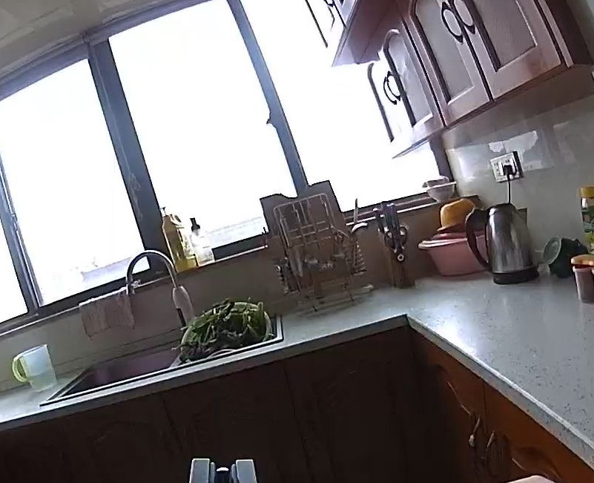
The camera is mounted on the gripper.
Distance from camera to the spot at 351,16: does it exceed 0.8 meters?
Yep.
Give the range difference of the spot at 99,114 relative to the spot at 383,415. Use m. No need to be exact.
Around 0.7 meters.
If you measured straight from the spot at 541,336 to the spot at 127,125 with a ruler, what would you get in m? No need to be exact.
Around 1.8 meters.
Camera-to-spot at 15,311 range in m? No need to be exact.
Around 1.9 meters.
Work out how far the spot at 127,125 is from the camera's viewpoint. Use m. No need to be exact.
Around 1.9 meters.
If I'm looking through this camera, how far away is the spot at 261,380 in m? No need to be exact.
Around 1.2 meters.
please estimate depth for the spot at 541,336
Use m. No need to be exact.
Around 0.8 meters.
What's the straight distance from the spot at 383,415 over to the spot at 15,311 in m? No need to be exact.
Around 1.7 meters.
